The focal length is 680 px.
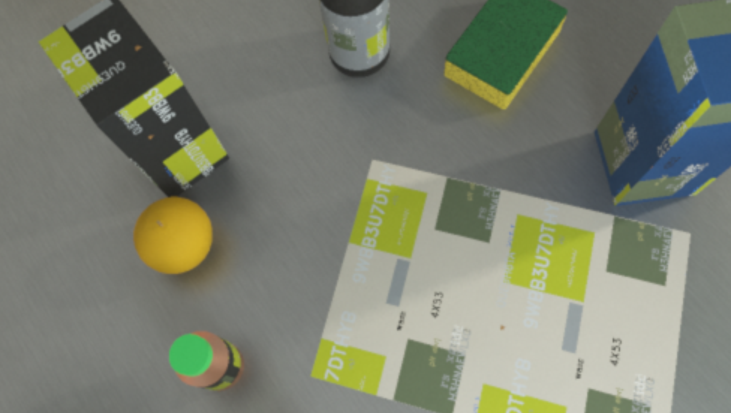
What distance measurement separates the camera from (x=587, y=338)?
0.601m

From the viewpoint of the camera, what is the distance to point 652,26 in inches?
27.26

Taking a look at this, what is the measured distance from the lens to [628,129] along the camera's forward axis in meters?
0.575

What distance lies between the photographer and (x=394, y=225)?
64.1cm

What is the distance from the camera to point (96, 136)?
68.4cm

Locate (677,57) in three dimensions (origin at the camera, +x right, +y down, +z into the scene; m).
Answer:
(0.214, -0.103, 0.470)

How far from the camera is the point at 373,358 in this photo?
0.605m

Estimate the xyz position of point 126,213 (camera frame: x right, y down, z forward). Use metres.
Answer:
(-0.232, 0.006, 0.657)

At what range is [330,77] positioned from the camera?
0.692 metres

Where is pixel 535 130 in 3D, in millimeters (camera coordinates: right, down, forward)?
(165, -74, 663)

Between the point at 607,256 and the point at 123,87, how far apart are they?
17.21 inches

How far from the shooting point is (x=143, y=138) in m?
0.544

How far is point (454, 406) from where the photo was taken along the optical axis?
1.934ft
